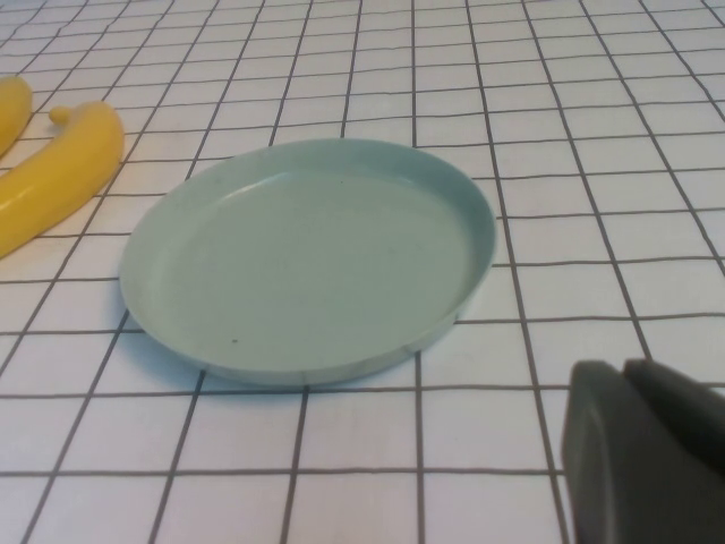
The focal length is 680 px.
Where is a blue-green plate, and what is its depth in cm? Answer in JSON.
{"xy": [307, 243], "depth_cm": 37.3}
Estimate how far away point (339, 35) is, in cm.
59.0
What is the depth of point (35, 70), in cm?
59.1
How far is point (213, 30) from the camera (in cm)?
62.2
